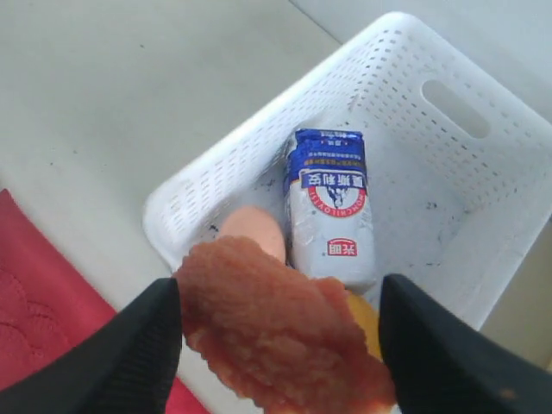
Question: the depth at point [348, 332] in metres? Round it. Leave out the unit.
Answer: 0.11

Question: the depth at point [288, 112] in metres? Round it. Leave out the unit.
Answer: 0.25

Question: the depth at point [337, 59] in metres? Round it. Leave out the unit.
Answer: 0.25

Question: the depth at point [40, 50] in metres? Round it. Leave out the unit.
Answer: 0.31

